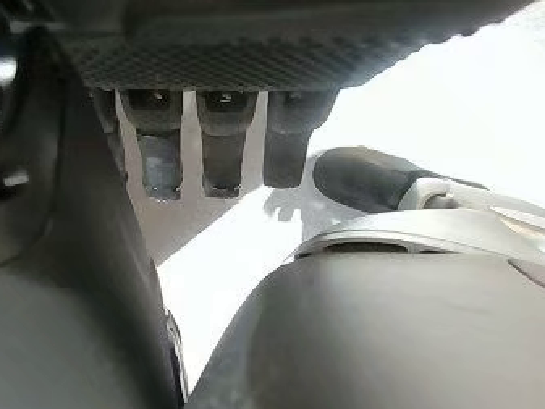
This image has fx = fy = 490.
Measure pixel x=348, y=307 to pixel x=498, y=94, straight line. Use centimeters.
Roughly 62.8 cm.

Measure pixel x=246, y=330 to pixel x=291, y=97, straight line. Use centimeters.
Roughly 7.3 cm.

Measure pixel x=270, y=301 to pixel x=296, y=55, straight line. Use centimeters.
Roughly 4.1 cm.

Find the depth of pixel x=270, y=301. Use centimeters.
Roughly 9.0 cm.

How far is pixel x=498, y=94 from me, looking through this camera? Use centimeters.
Roughly 64.8 cm.

